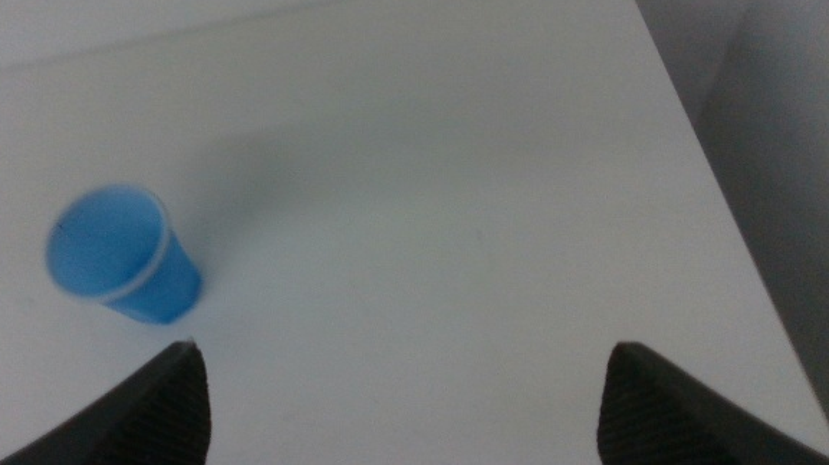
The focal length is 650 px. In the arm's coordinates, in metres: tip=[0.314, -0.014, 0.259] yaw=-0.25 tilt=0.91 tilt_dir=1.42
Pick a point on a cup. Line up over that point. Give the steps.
Cup: pixel (122, 254)
Where the gripper would land: below the picture
Offset right in the picture ~ -0.196 m
Offset up in the picture ~ 0.164 m
Picture right, in the arm's axes = (cos(yaw), sin(yaw)) = (cos(-0.25), sin(-0.25)) = (0.969, -0.247)
Picture up, in the arm's axes = (-sin(yaw), cos(yaw)) = (0.247, 0.969)
Move = offset right * picture right + offset up * picture up = -0.196 * (0.969, -0.247) + 0.164 * (0.247, 0.969) = (-0.149, 0.207) m
Target = tip + move = (0.314, -0.014) + (-0.149, 0.207) = (0.165, 0.193) m
Length of the move = sqrt((-0.149)**2 + 0.207**2) = 0.255 m
Lined up before the move (within 0.02 m)? 0.255 >= 0.02, so no
